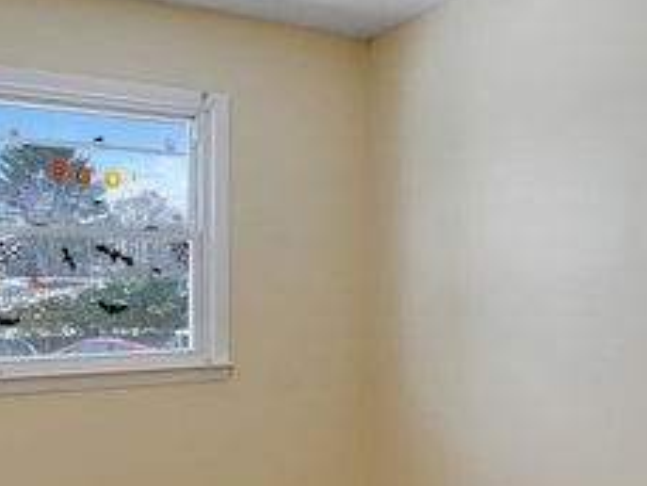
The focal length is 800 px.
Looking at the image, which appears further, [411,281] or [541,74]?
[411,281]

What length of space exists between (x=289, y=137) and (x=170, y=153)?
518 millimetres

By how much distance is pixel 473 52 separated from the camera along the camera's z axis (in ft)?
10.1

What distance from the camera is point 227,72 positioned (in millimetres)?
3381

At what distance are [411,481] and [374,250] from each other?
1037 mm

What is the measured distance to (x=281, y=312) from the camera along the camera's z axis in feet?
11.3

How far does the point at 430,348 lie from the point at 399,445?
1.59ft

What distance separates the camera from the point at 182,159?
3.34m

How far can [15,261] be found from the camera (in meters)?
2.97

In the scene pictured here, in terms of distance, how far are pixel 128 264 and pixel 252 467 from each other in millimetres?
989

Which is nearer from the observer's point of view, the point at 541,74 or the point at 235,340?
the point at 541,74

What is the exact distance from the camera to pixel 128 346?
10.4 ft

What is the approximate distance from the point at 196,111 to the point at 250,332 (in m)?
0.93

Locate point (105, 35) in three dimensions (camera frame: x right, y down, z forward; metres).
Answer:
(-0.82, -0.77, 3.14)

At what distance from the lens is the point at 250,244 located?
338 cm

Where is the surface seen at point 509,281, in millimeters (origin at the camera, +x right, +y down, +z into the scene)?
(674, 144, 2839)

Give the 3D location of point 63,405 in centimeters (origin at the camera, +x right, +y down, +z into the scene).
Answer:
(-96, 61, 297)

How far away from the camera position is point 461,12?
10.3 ft

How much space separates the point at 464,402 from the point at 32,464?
63.9 inches

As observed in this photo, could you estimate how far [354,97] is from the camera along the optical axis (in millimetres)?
3677
